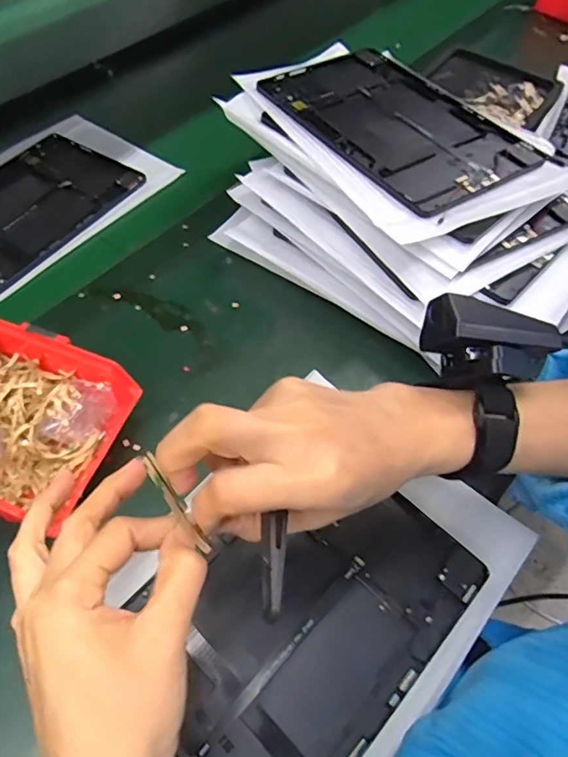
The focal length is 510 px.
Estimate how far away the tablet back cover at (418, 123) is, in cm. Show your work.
Endpoints: (258, 82), (543, 161)
True span ≈ 28.2 cm
Span in pixels = √((543 - 258)² + (161 - 82)²) = 296 px
Distance = focal length · true span / span in pixels = 510 · 28.2 / 296 = 48.6 cm
